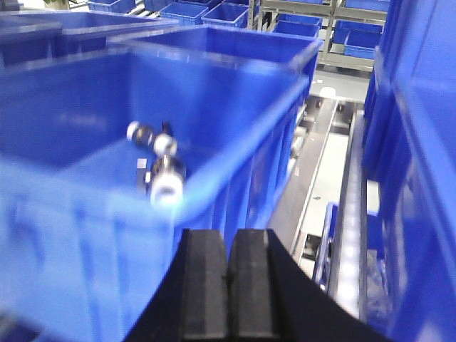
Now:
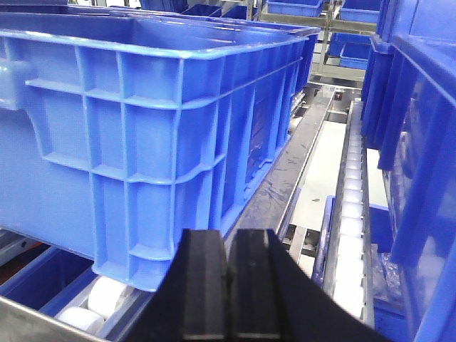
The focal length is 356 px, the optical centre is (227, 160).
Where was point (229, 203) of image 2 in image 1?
hidden
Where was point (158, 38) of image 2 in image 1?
[155, 67]
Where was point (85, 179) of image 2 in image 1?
[79, 301]
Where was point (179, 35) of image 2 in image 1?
[177, 68]
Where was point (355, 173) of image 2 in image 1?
[354, 218]
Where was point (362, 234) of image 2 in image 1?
[358, 302]
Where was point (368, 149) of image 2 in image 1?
[368, 185]
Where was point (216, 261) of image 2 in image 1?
on the gripper
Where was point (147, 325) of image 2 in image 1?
on the gripper
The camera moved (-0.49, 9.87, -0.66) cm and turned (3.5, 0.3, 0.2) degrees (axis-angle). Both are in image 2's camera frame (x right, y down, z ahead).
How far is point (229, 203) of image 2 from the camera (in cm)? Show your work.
In image 1: hidden, so can't triangulate
Depth ≈ 35.3 cm
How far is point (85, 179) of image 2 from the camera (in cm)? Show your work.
In image 1: (79, 301)
Lens distortion: small
With the camera's turn undone = (79, 301) rotated by (-3.5, -0.3, -0.2) degrees = (73, 328)
Parallax in y = 328 - 179 = 149 px
Pixels from centre = 328 - 160 = 168 px
Depth = (focal length * move down - pixels from centre * move ahead) / parallax = (356 * 9.87 - 168 * (-0.66)) / 149 = (3513.72 - (-110.88)) / 149 = 3624.6 / 149 = 24.3 cm
